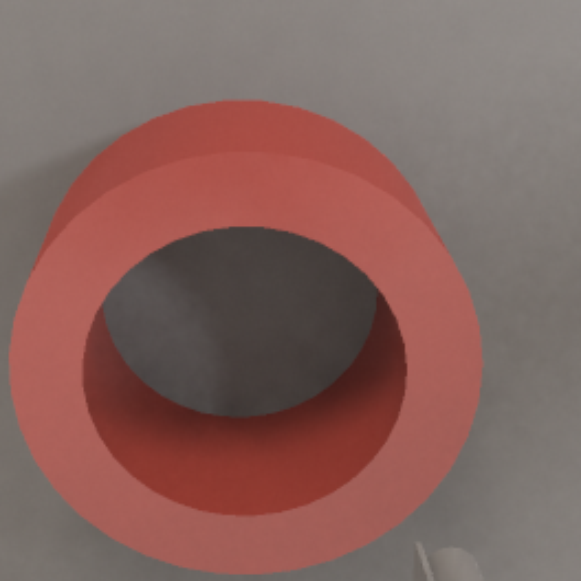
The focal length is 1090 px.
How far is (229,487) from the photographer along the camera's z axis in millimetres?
284

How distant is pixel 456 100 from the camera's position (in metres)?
0.285

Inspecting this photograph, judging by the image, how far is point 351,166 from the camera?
0.246m

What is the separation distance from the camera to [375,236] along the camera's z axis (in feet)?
0.809

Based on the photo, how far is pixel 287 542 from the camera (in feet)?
0.910

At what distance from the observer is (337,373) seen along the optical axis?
1.030 feet

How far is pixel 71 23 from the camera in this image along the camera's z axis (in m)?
0.269
